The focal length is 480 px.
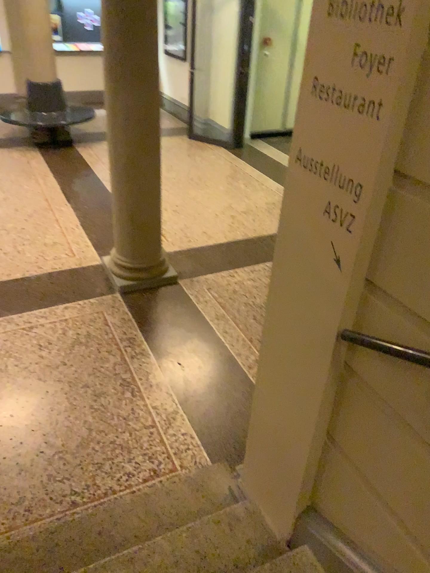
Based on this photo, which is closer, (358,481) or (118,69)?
(358,481)

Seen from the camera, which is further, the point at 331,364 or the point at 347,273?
the point at 331,364

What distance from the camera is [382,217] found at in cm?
118

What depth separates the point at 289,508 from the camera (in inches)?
71.5

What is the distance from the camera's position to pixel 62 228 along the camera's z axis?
4.70 m

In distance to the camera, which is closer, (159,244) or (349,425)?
(349,425)

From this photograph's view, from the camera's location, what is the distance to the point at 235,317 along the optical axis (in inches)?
147

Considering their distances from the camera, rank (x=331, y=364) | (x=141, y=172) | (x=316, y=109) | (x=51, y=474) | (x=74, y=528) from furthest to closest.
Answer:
(x=141, y=172) > (x=51, y=474) > (x=74, y=528) > (x=331, y=364) > (x=316, y=109)

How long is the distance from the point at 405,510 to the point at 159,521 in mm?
1204

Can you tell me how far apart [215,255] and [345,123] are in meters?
3.39

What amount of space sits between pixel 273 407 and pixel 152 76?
2.51m

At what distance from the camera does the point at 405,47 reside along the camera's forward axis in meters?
1.00

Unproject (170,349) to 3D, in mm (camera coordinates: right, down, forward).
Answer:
(-312, 490, 3393)

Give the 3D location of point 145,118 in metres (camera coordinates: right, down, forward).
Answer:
(-0.49, -1.16, 3.43)

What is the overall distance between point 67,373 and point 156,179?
63.7 inches

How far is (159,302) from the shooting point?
3896 millimetres

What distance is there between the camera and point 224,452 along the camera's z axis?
2.65m

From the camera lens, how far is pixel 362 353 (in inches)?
54.0

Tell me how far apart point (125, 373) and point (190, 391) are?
46 centimetres

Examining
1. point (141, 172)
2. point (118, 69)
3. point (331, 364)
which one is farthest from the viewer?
point (141, 172)

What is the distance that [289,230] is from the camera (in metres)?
1.49

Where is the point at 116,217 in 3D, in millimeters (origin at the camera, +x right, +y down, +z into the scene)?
(-795, -515, 3881)

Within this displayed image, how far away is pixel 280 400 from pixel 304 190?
795 mm
